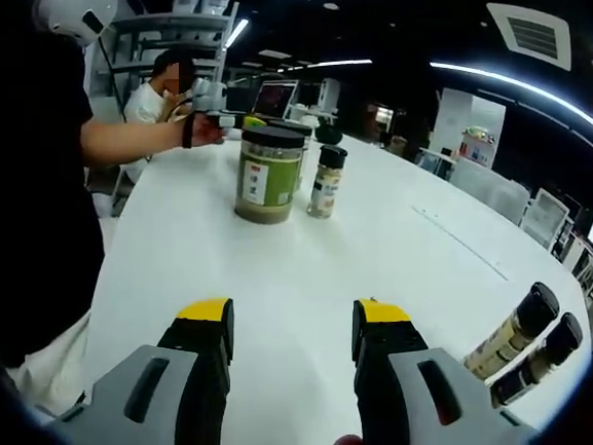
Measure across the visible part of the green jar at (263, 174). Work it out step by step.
True size: about 7.8 cm
Edge pixels: (238, 172), (297, 178)
Size in pixels = sqrt((297 - 238)^2 + (178 - 172)^2) = 59 px
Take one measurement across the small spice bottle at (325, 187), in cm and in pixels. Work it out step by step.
True size: about 11.2 cm
Edge pixels: (319, 217), (335, 146)
Size in pixels = sqrt((335 - 319)^2 + (217 - 146)^2) = 73 px
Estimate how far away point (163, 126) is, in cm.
39.8
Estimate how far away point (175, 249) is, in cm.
21.4
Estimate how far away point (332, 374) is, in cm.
12.2
